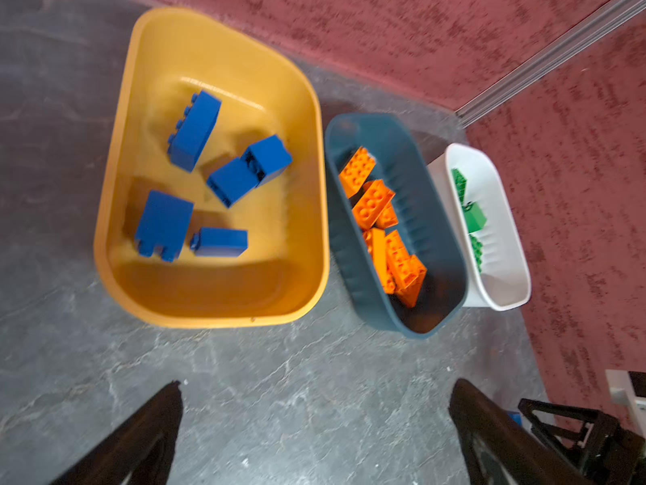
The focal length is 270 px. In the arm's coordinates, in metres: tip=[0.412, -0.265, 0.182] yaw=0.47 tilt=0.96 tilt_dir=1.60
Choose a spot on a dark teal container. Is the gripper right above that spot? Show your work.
Dark teal container: at (377, 132)
Going straight down, the gripper lands at: (208, 373)
Error right in the image ≈ 0.170 m
Error up in the image ≈ 0.271 m
Image right, in the arm's axes = (cos(yaw), sin(yaw)) = (cos(0.47), sin(0.47)) = (0.892, 0.453)
Image up, in the arm's axes = (-sin(yaw), cos(yaw)) = (-0.453, 0.892)
Move = error right · image right + error up · image up = 0.170 · (0.892, 0.453) + 0.271 · (-0.453, 0.892) = (0.029, 0.319) m
Target = tip + move = (0.412, -0.265) + (0.029, 0.319) = (0.441, 0.054) m
Distance to move = √(0.029² + 0.319²) = 0.320 m
Lined up (within 0.02 m)? 0.320 ≥ 0.02, so no
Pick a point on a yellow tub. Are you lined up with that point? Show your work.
Yellow tub: at (189, 54)
Going straight down, the gripper lands at: (208, 373)
Error right in the image ≈ -0.061 m
Error up in the image ≈ 0.258 m
Image right, in the arm's axes = (cos(yaw), sin(yaw)) = (cos(0.47), sin(0.47)) = (0.892, 0.453)
Image up, in the arm's axes = (-sin(yaw), cos(yaw)) = (-0.453, 0.892)
Move = error right · image right + error up · image up = -0.061 · (0.892, 0.453) + 0.258 · (-0.453, 0.892) = (-0.171, 0.203) m
Target = tip + move = (0.412, -0.265) + (-0.171, 0.203) = (0.241, -0.062) m
Distance to move = √((-0.171)² + 0.203²) = 0.265 m
Lined up (within 0.02 m)? 0.265 ≥ 0.02, so no
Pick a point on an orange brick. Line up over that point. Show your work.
Orange brick: at (356, 172)
Going straight down, the gripper lands at: (208, 373)
Error right in the image ≈ 0.149 m
Error up in the image ≈ 0.218 m
Image right, in the arm's axes = (cos(yaw), sin(yaw)) = (cos(0.47), sin(0.47)) = (0.892, 0.453)
Image up, in the arm's axes = (-sin(yaw), cos(yaw)) = (-0.453, 0.892)
Move = error right · image right + error up · image up = 0.149 · (0.892, 0.453) + 0.218 · (-0.453, 0.892) = (0.034, 0.262) m
Target = tip + move = (0.412, -0.265) + (0.034, 0.262) = (0.446, -0.003) m
Distance to move = √(0.034² + 0.262²) = 0.264 m
Lined up before moving (within 0.02 m)? 0.264 ≥ 0.02, so no
